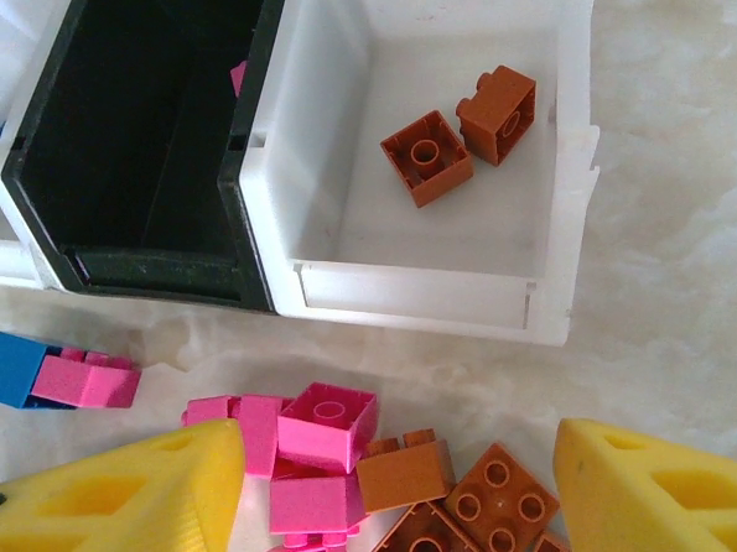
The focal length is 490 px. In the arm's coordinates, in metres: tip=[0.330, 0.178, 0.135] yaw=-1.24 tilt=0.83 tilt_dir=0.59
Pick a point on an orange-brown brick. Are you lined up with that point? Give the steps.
Orange-brown brick: at (414, 474)
Spot straight below the gripper: (475, 439)
Error right in the image ≈ -0.020 m
Error up in the image ≈ -0.011 m
Image right, in the arm's axes = (cos(yaw), sin(yaw)) = (cos(-1.24), sin(-1.24)) = (0.325, -0.946)
Image up, in the arm's axes = (-sin(yaw), cos(yaw)) = (0.946, 0.325)
Move = error right × image right + error up × image up = -0.020 × (0.325, -0.946) + (-0.011) × (0.946, 0.325) = (-0.017, 0.015) m
Target = tip + move = (0.330, 0.178) + (-0.017, 0.015) = (0.313, 0.193) m
Distance to move = √((-0.017)² + 0.015²) = 0.023 m
Lined up (within 0.02 m)? 0.023 ≥ 0.02, so no
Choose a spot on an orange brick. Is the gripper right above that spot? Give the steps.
Orange brick: at (497, 118)
Spot straight below the gripper: (475, 439)
Error right in the image ≈ 0.021 m
Error up in the image ≈ 0.132 m
Image right, in the arm's axes = (cos(yaw), sin(yaw)) = (cos(-1.24), sin(-1.24)) = (0.325, -0.946)
Image up, in the arm's axes = (-sin(yaw), cos(yaw)) = (0.946, 0.325)
Move = error right × image right + error up × image up = 0.021 × (0.325, -0.946) + 0.132 × (0.946, 0.325) = (0.132, 0.023) m
Target = tip + move = (0.330, 0.178) + (0.132, 0.023) = (0.462, 0.201) m
Distance to move = √(0.132² + 0.023²) = 0.134 m
Lined up (within 0.02 m)? 0.134 ≥ 0.02, so no
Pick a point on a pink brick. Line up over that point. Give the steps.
Pink brick: at (326, 428)
Spot straight below the gripper: (475, 439)
Error right in the image ≈ -0.053 m
Error up in the image ≈ 0.005 m
Image right, in the arm's axes = (cos(yaw), sin(yaw)) = (cos(-1.24), sin(-1.24)) = (0.325, -0.946)
Image up, in the arm's axes = (-sin(yaw), cos(yaw)) = (0.946, 0.325)
Move = error right × image right + error up × image up = -0.053 × (0.325, -0.946) + 0.005 × (0.946, 0.325) = (-0.012, 0.052) m
Target = tip + move = (0.330, 0.178) + (-0.012, 0.052) = (0.318, 0.230) m
Distance to move = √((-0.012)² + 0.052²) = 0.053 m
Lined up before the move (within 0.02 m)? 0.053 ≥ 0.02, so no
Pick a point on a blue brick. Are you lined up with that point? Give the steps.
Blue brick: at (22, 354)
Spot straight below the gripper: (475, 439)
Error right in the image ≈ -0.218 m
Error up in the image ≈ 0.039 m
Image right, in the arm's axes = (cos(yaw), sin(yaw)) = (cos(-1.24), sin(-1.24)) = (0.325, -0.946)
Image up, in the arm's axes = (-sin(yaw), cos(yaw)) = (0.946, 0.325)
Move = error right × image right + error up × image up = -0.218 × (0.325, -0.946) + 0.039 × (0.946, 0.325) = (-0.034, 0.219) m
Target = tip + move = (0.330, 0.178) + (-0.034, 0.219) = (0.296, 0.397) m
Distance to move = √((-0.034)² + 0.219²) = 0.222 m
Lined up (within 0.02 m)? 0.222 ≥ 0.02, so no
